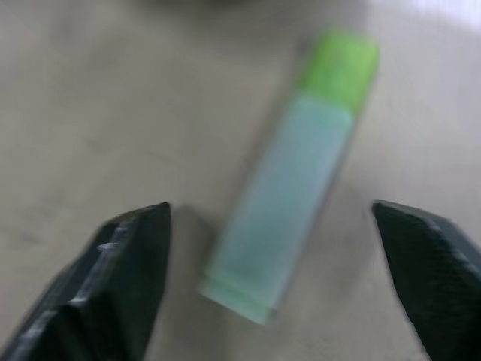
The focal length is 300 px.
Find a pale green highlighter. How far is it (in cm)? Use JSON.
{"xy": [249, 268], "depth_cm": 9.4}
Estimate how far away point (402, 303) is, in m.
0.082
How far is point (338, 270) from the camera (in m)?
0.096
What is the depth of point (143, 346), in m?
0.072
